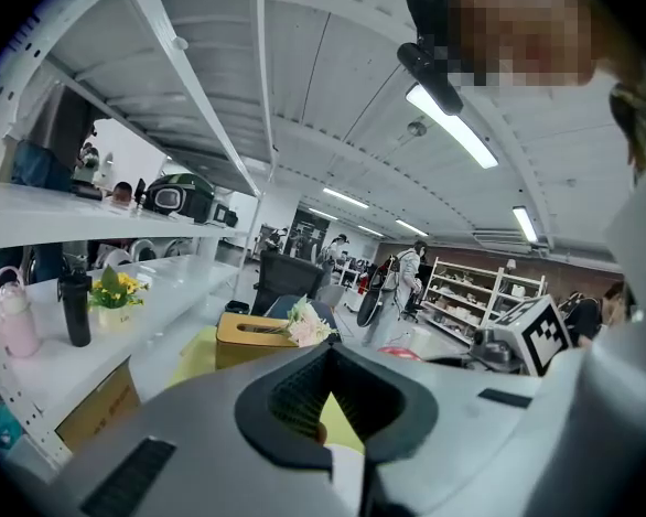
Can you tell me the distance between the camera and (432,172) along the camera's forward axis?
2.419 meters

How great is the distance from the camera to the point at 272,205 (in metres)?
5.311

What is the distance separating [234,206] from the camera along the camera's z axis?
512.2 centimetres

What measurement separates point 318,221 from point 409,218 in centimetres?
288.3

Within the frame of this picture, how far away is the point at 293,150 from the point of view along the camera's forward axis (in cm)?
323.0

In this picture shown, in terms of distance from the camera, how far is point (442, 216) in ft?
12.219

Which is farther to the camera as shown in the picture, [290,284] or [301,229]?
[301,229]

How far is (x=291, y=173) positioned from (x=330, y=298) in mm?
4033

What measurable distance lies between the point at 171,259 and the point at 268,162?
1.449 m

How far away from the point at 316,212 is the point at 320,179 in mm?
1107

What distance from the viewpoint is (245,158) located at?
5.785 feet

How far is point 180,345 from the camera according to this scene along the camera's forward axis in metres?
0.897

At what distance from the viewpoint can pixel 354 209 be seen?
5127mm

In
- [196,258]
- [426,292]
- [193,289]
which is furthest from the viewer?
[426,292]

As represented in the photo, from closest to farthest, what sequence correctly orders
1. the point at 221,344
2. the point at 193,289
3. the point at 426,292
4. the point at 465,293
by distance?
the point at 221,344 < the point at 193,289 < the point at 465,293 < the point at 426,292

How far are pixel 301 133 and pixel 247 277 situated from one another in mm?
3116

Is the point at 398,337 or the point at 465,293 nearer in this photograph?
the point at 398,337

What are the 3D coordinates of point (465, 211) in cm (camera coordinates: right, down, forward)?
(321.3, -109.7, 302.7)

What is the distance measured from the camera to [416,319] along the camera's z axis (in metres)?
4.352

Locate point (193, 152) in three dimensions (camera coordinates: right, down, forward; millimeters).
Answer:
(-805, -664, 793)

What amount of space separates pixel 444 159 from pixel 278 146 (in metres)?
3.161

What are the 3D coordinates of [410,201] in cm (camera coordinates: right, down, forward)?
(213.2, -141.5, 370.4)

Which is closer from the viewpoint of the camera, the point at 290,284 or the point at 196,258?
the point at 290,284
